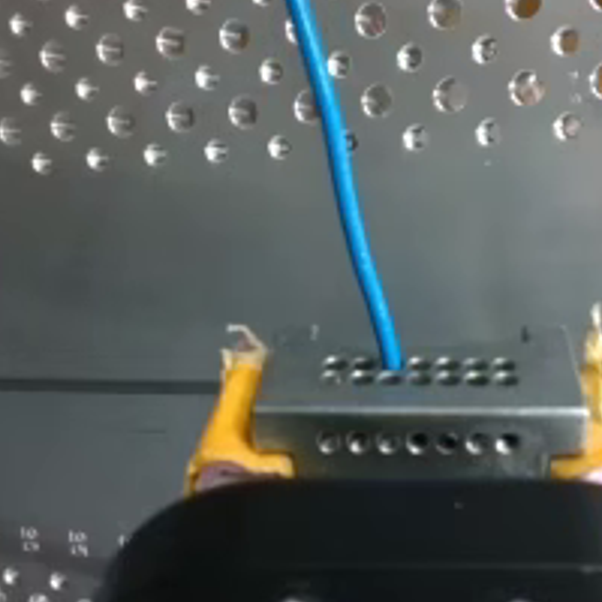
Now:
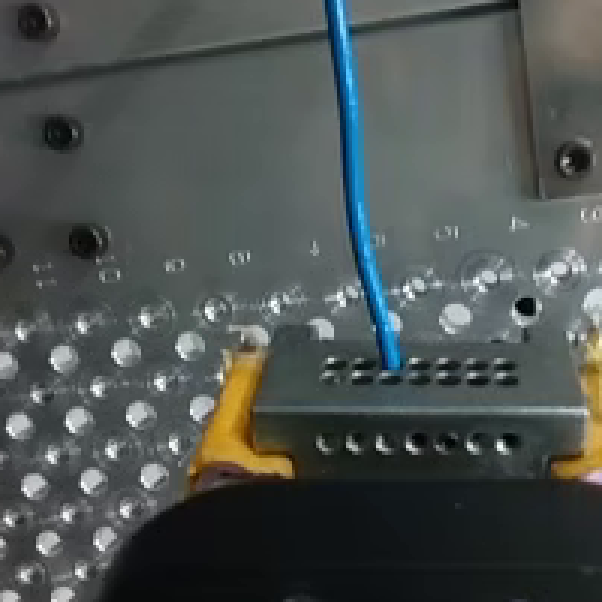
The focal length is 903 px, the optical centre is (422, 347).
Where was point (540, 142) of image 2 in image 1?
out of view
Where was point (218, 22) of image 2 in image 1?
out of view
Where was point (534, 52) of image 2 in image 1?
out of view
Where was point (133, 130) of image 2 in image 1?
out of view
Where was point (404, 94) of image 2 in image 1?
out of view
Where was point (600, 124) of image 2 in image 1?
out of view
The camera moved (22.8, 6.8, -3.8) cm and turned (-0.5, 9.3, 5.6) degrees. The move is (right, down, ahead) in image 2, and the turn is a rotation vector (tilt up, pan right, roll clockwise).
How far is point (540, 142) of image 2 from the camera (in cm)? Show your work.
In image 1: out of view, so can't triangulate
Depth by eye ~ 26.1 cm
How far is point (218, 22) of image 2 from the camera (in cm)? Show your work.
In image 1: out of view, so can't triangulate
Depth by eye ~ 25.7 cm
